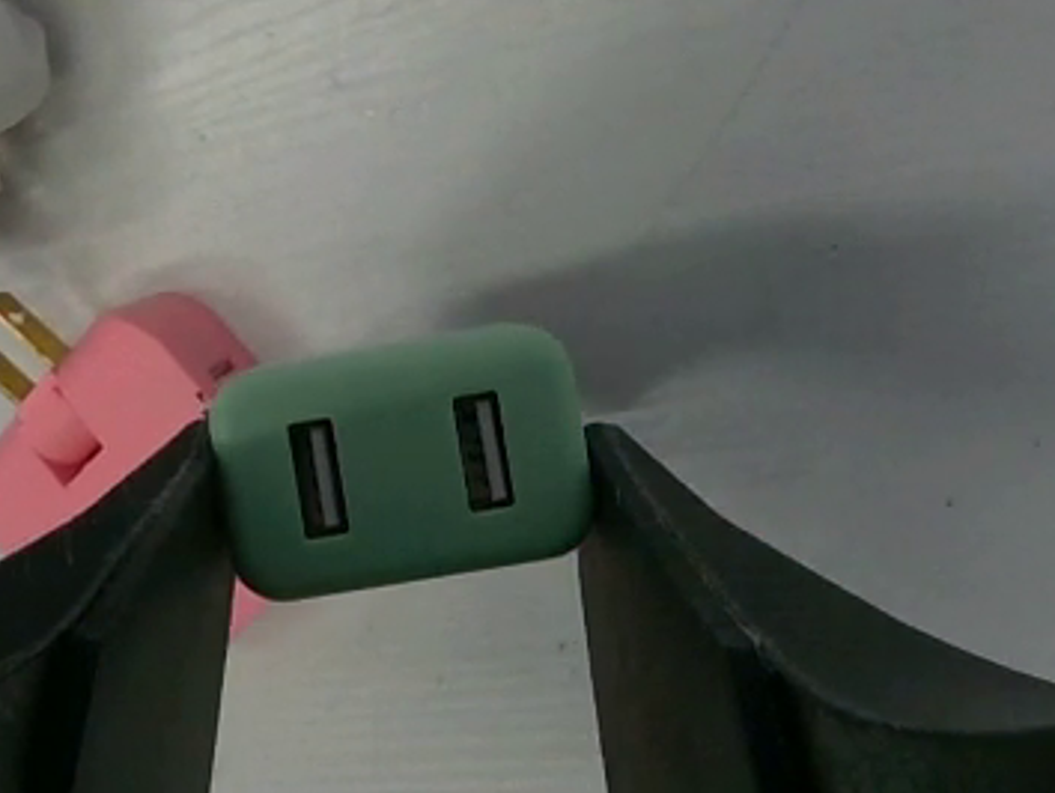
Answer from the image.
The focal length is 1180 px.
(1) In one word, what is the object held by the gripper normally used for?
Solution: Charging
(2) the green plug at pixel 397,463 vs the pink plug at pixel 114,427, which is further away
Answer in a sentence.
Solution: The pink plug is the farther one.
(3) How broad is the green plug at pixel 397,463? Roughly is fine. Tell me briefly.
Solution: roughly 3 centimeters
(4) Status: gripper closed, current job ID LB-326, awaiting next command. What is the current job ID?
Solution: LB-326
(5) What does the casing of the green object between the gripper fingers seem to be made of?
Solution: It seems to be made of plastic.
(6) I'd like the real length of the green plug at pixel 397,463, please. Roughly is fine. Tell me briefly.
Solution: Around 4 centimeters, longest side.
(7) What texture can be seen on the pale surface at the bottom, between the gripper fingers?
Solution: Faint, fine grain-like lines
